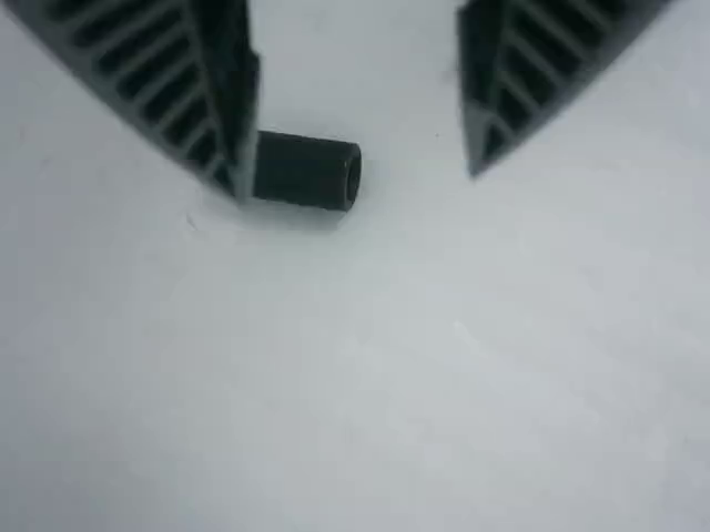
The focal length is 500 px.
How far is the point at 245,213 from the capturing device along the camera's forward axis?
0.243m

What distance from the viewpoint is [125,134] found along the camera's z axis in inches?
9.32

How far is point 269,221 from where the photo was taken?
243 millimetres

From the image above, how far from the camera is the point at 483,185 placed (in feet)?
0.778

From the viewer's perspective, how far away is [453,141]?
0.233m

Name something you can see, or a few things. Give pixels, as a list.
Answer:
- sleeve [305,169]
